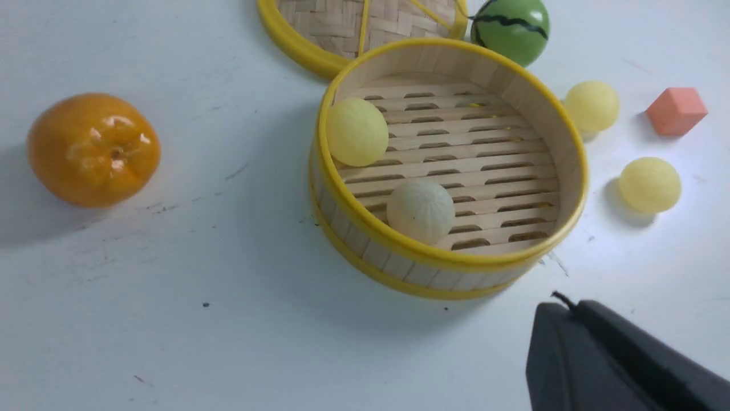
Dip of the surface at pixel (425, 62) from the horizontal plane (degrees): 84
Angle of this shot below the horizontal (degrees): 57
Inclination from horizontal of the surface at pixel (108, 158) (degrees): 51
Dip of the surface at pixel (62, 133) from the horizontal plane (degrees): 20
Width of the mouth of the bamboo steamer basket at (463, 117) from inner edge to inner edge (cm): 20.8
